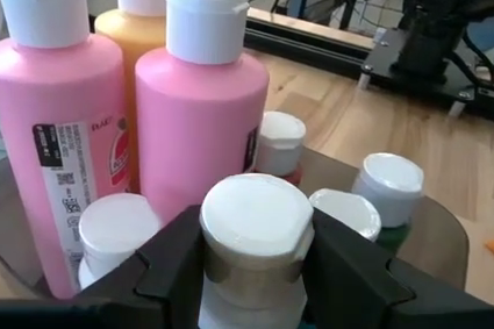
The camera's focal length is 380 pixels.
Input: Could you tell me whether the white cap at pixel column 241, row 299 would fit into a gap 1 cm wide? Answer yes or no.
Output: no
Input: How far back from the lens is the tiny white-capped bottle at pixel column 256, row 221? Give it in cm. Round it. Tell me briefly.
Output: 9 cm.
